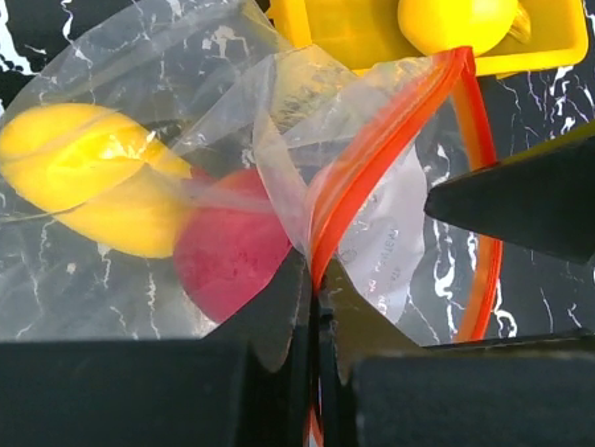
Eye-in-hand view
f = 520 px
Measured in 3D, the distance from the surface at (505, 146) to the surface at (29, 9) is 36.3 cm.
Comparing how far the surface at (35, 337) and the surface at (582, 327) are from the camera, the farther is the surface at (582, 327).
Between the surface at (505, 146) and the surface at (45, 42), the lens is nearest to the surface at (45, 42).
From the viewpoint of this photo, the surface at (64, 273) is 29.4 cm away.
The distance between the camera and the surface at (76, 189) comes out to 26.0 cm.
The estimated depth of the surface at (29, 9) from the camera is 29.9 cm.
